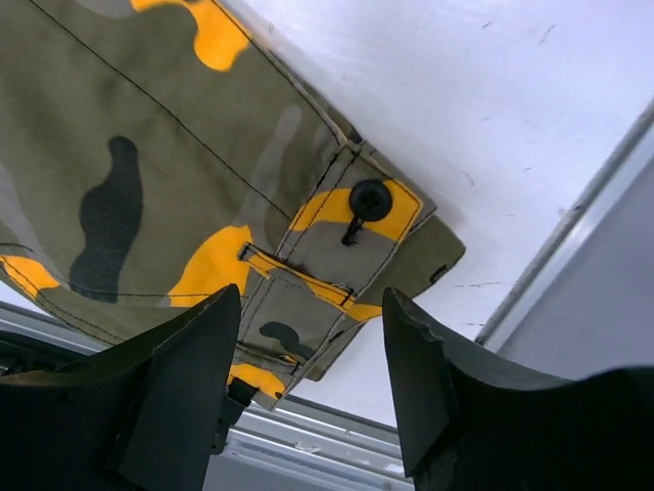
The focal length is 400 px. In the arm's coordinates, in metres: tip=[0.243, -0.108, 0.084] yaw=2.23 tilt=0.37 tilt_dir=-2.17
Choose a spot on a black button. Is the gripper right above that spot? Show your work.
Black button: at (371, 199)
Going straight down, the gripper lands at: (326, 232)
Offset right in the picture ≈ 0.020 m
Offset up in the picture ≈ 0.019 m
Picture right, in the arm's axes = (cos(yaw), sin(yaw)) = (cos(2.23), sin(2.23)) = (-0.612, 0.790)
Picture up, in the arm's axes = (-sin(yaw), cos(yaw)) = (-0.790, -0.612)
Move = offset right × picture right + offset up × picture up = 0.020 × (-0.612, 0.790) + 0.019 × (-0.790, -0.612) = (-0.027, 0.004) m
Target = tip + move = (0.243, -0.108) + (-0.027, 0.004) = (0.216, -0.104) m
Length of the move = √((-0.027)² + 0.004²) = 0.027 m
Lined up (within 0.02 m)? 0.027 ≥ 0.02, so no
